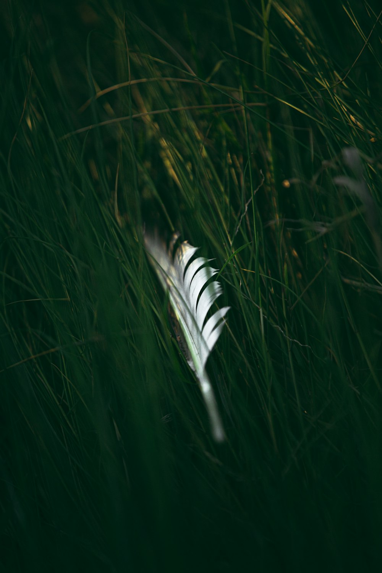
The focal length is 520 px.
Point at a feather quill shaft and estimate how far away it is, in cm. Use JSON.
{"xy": [192, 309], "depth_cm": 30.6}
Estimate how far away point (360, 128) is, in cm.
33.8
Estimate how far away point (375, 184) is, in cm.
33.0
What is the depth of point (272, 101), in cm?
38.9
